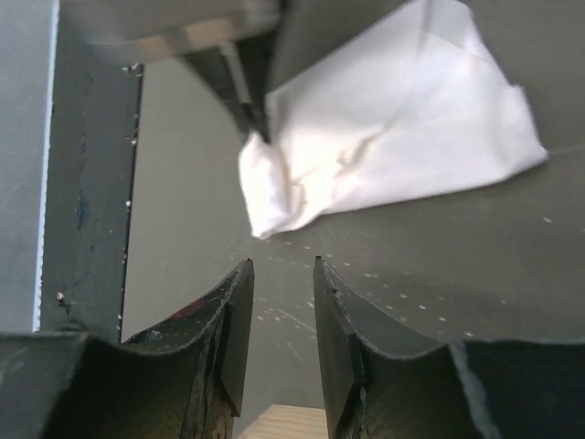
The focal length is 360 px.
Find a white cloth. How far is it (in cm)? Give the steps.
Location: (409, 114)
Edge pixels: (248, 141), (505, 79)
Size in the image = sqrt((505 - 248)^2 + (141 - 79)^2) = 264 px
Actual size: about 14.7 cm
Distance = focal length * actual size / size in the image = 360 * 14.7 / 264 = 20.0 cm
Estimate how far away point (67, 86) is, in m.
0.338
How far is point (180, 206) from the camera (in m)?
0.285
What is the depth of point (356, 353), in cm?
6.6
